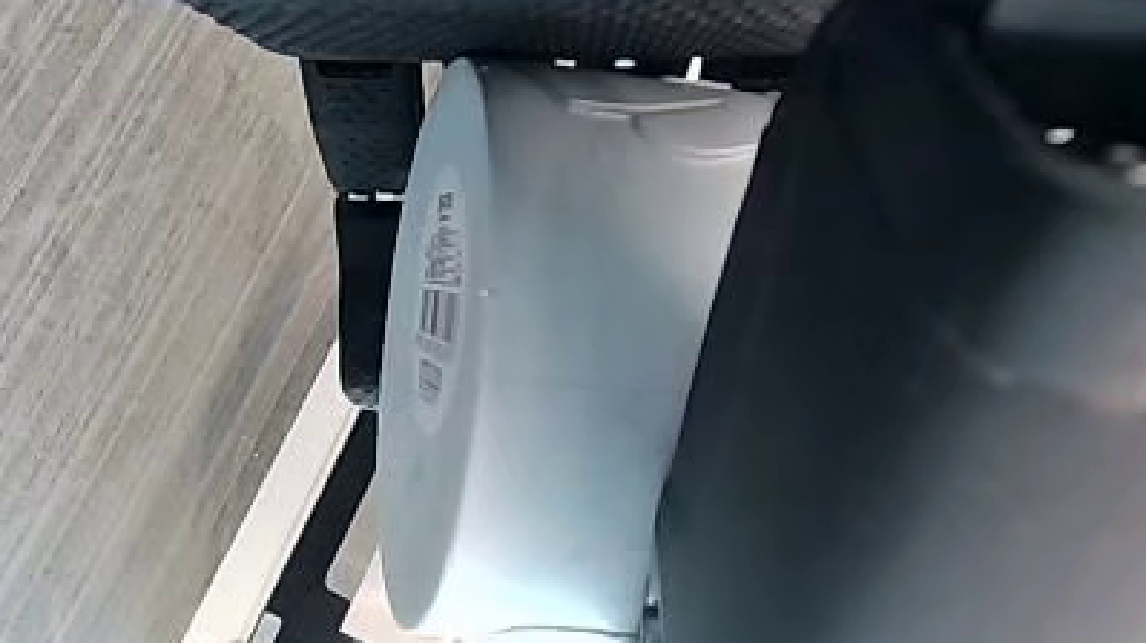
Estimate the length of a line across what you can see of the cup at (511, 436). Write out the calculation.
Actual span ≈ 6.3 cm
Endpoints: (458, 638), (608, 75)
Span in pixels = √((608 - 458)² + (638 - 75)²) = 583 px
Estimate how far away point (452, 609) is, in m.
0.09
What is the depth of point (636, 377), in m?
0.08
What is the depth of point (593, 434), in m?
0.08
